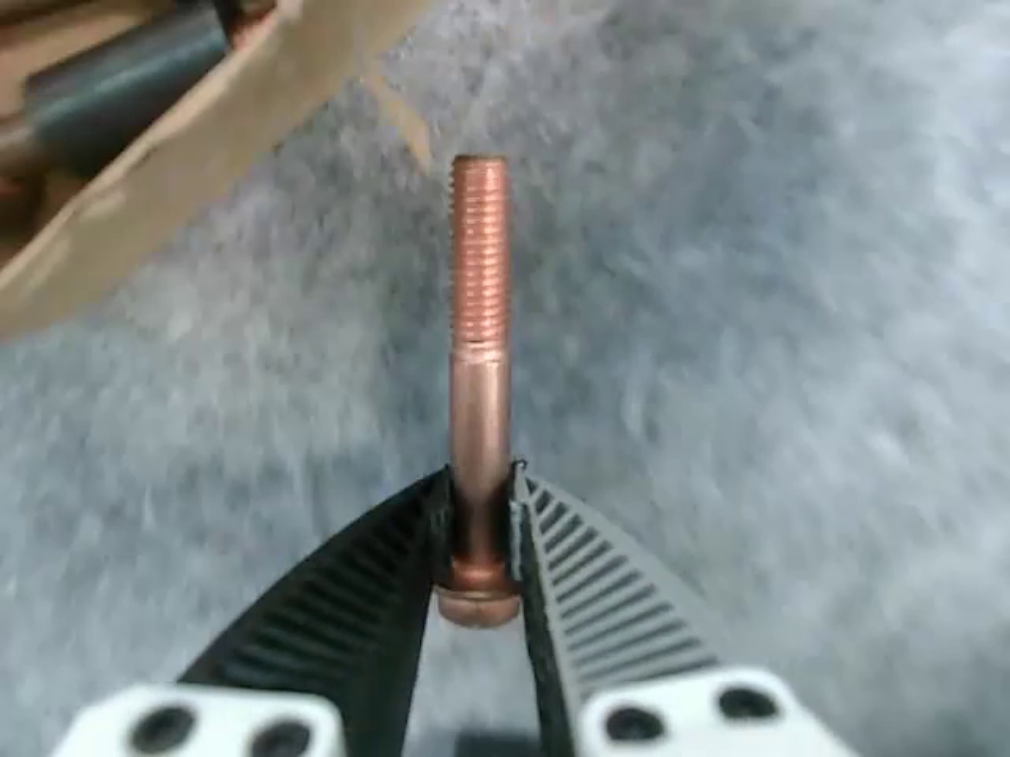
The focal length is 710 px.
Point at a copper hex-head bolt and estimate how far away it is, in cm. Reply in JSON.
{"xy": [482, 598], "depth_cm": 12.1}
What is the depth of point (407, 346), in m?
0.15
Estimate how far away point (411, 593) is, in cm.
10.3
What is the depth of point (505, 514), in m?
0.12
